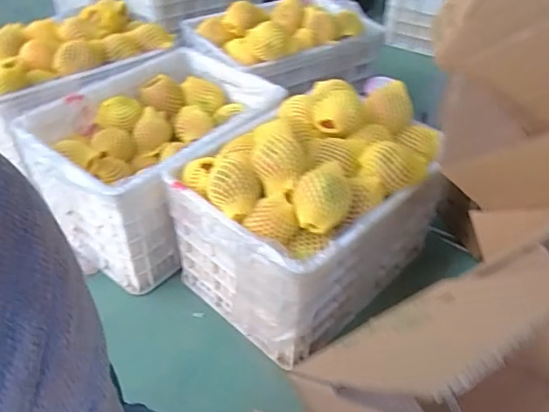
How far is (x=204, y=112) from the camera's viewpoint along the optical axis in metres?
1.15

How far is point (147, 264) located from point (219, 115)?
1.241 feet

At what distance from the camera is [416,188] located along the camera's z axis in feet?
2.82

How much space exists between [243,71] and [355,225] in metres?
0.57

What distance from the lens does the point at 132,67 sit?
1186mm

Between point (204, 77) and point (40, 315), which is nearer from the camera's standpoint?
point (40, 315)

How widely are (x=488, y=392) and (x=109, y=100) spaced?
3.179 ft

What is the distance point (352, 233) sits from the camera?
30.49 inches

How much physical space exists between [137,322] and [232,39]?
2.425 feet

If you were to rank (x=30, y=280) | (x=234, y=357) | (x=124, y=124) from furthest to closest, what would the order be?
1. (x=124, y=124)
2. (x=234, y=357)
3. (x=30, y=280)

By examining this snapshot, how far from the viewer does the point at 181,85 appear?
1.19 metres

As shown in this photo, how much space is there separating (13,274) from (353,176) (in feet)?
2.40

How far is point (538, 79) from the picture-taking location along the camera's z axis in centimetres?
68.4

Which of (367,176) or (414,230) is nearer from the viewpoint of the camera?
(367,176)

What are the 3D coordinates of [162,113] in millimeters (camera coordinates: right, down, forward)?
(-263, -217, 1165)

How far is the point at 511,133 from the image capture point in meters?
0.55

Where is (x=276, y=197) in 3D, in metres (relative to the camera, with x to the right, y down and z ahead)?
(0.003, -0.013, 0.789)

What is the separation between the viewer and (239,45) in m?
1.26

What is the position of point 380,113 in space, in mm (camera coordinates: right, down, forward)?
(210, -182, 976)

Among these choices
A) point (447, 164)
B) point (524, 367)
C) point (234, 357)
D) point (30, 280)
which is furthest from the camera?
point (234, 357)

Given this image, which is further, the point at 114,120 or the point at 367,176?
the point at 114,120

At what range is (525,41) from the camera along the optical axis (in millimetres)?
638

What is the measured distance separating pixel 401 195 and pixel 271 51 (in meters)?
0.58
